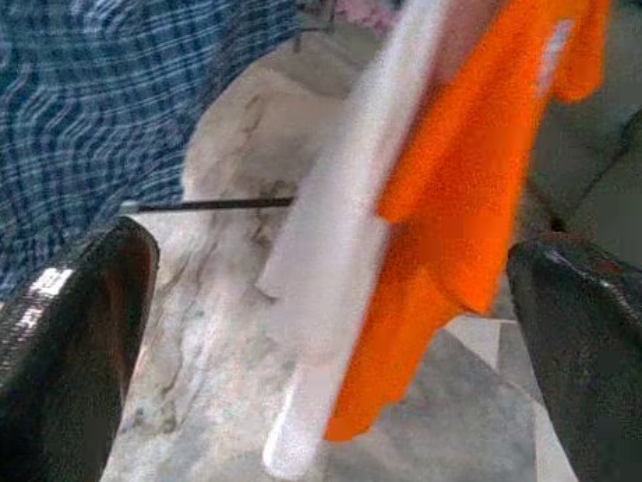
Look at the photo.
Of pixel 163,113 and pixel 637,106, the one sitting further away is pixel 637,106.
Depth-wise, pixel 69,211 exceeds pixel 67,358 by 368mm.
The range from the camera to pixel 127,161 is 463mm.
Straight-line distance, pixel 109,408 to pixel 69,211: 395mm.
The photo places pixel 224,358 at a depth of 890mm.
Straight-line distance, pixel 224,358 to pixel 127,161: 496mm.
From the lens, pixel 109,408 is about 78mm away.
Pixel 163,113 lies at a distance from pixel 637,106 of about 785mm.
